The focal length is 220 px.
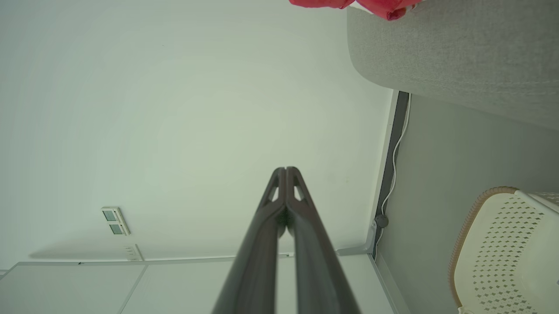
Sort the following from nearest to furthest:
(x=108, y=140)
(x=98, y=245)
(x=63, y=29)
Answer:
(x=63, y=29) → (x=108, y=140) → (x=98, y=245)

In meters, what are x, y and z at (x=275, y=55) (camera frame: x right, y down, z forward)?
(-0.012, -0.334, 0.702)

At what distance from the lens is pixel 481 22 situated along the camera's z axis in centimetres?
13.8

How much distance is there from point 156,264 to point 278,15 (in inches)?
43.78

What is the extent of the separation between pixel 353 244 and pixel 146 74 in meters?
1.121

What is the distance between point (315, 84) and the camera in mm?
761

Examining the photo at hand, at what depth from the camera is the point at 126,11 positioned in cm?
57.5

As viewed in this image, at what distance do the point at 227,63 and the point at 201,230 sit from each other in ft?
2.249

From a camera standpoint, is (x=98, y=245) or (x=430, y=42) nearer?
(x=430, y=42)

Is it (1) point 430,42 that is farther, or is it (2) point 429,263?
(2) point 429,263

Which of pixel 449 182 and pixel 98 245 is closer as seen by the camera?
pixel 449 182

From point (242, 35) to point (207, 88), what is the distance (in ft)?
0.666

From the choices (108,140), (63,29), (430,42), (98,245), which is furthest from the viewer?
(98,245)

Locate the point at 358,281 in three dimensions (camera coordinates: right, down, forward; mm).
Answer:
(332, 527, 888)

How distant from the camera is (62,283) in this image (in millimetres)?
841

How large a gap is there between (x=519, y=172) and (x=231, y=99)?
76.5 cm

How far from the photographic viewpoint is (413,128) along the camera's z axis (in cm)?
69.1

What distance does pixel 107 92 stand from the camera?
0.669m

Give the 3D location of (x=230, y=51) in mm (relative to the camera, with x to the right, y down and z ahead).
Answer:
(-156, -337, 682)

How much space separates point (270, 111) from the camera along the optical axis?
2.580ft

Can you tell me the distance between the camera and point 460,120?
20.29 inches

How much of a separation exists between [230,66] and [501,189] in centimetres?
74.7

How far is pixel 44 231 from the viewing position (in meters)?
0.866
